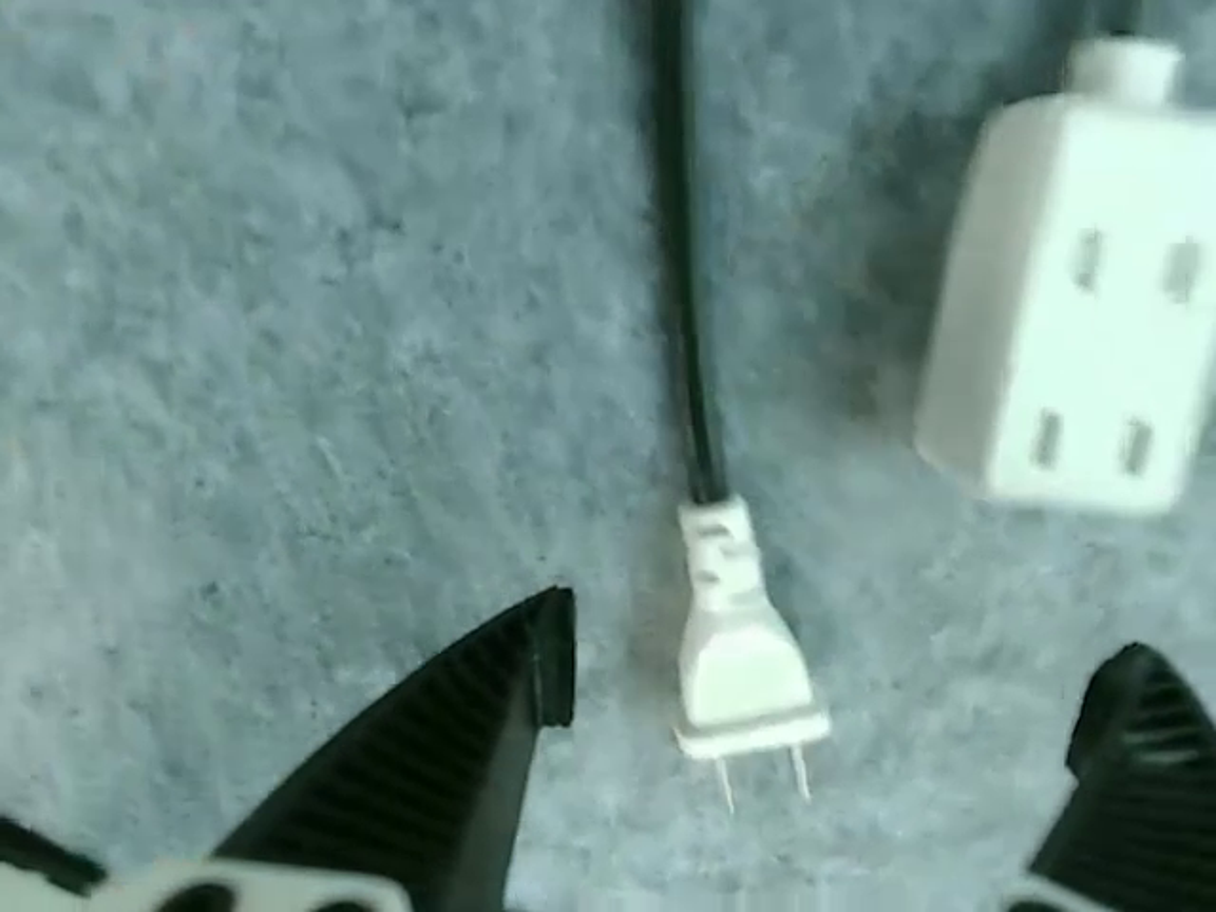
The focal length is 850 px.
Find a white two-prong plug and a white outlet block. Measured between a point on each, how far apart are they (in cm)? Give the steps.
White two-prong plug: at (740, 664), depth ≈ 12.8 cm
White outlet block: at (1080, 303), depth ≈ 10.2 cm
Gap across the image ≈ 6.2 cm
Depth gap = 12.8 − 10.2 = 2.6 cm
Total distance = √(gap across the image² + depth gap²) = √(6.2² + 2.6²) = 6.7 cm
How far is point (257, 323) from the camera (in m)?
0.117
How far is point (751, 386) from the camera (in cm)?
12.4
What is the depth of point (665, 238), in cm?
11.5
